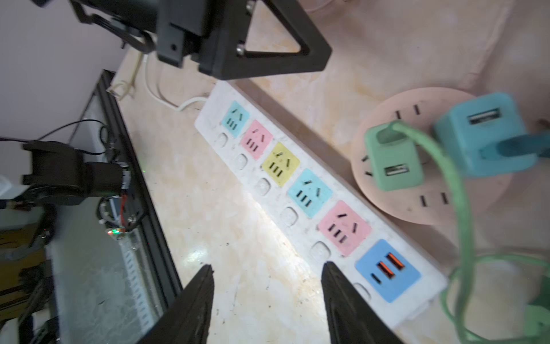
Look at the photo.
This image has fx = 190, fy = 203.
If I tell you to grab whichever is farther left in the image, which do you take, the green plug at (392, 160) or the blue plug at (481, 143)?
the green plug
Poking the green plug at (392, 160) so it drifts away from the blue plug at (481, 143): left or right side, as the camera sees it?
right
If a second camera were placed far out along the first camera's view direction, facing back at it, which object would it see as more distant, the blue plug at (481, 143) or the round pink socket hub at (402, 212)?
the blue plug
Would the round pink socket hub at (402, 212) lead if the blue plug at (481, 143) and the round pink socket hub at (402, 212) got reeled in toward the camera together?
no
Reading the photo row by row from the top, which of the round pink socket hub at (402, 212) or the green plug at (392, 160) would you reach first?
the green plug
If your eyes travel up the frame, which of the round pink socket hub at (402, 212) or the blue plug at (481, 143) is the final one they meet?
the blue plug
